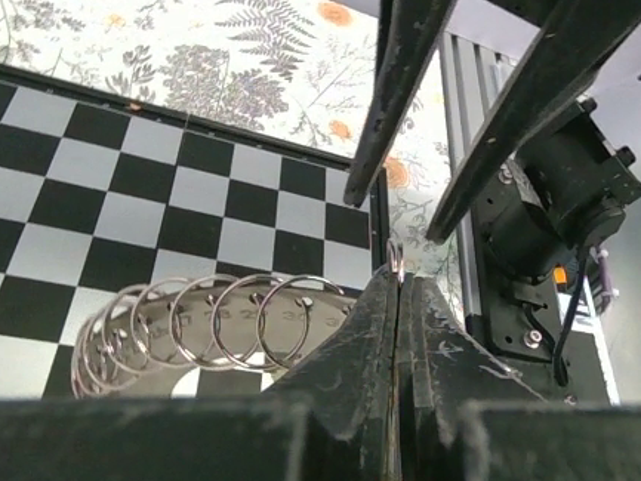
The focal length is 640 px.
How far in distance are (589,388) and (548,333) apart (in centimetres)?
5.2

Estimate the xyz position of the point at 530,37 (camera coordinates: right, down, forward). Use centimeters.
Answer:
(25.5, -24.6, 73.4)

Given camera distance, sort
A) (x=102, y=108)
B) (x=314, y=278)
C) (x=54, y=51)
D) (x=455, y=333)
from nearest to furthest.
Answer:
(x=455, y=333) < (x=314, y=278) < (x=102, y=108) < (x=54, y=51)

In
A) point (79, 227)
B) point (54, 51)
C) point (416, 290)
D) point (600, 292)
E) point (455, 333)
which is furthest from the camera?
point (600, 292)

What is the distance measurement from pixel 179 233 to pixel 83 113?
0.11 meters

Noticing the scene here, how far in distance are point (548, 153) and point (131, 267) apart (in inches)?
11.24

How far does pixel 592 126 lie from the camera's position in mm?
419

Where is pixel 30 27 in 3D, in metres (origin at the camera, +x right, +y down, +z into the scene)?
(-0.217, -0.162, 0.511)

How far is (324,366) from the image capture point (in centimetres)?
9.1

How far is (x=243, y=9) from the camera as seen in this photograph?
61.3 cm

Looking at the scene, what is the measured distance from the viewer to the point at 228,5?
24.03 inches

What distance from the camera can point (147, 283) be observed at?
15.44 inches

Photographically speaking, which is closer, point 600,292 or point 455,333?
point 455,333

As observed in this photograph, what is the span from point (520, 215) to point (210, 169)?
23.5cm

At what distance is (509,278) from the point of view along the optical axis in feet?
1.66

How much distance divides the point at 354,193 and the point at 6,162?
320mm

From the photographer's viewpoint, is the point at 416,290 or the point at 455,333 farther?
the point at 416,290

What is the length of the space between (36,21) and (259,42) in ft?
0.59

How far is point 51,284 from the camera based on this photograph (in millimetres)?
374

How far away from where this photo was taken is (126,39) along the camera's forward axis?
53.7cm

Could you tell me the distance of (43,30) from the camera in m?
0.51

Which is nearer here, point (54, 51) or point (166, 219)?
point (166, 219)

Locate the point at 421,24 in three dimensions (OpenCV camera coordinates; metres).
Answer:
(0.022, -0.047, 0.135)
